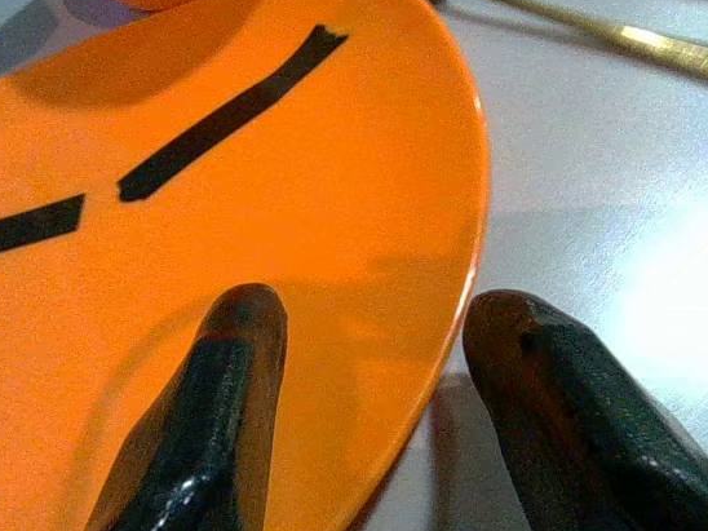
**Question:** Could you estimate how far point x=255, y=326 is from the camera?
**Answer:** 3.1 inches

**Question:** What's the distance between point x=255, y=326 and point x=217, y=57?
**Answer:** 5.5 inches

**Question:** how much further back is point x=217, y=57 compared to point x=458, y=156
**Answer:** 2.3 inches

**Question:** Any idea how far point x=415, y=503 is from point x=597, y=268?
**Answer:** 2.6 inches

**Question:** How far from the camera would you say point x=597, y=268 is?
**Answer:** 4.6 inches

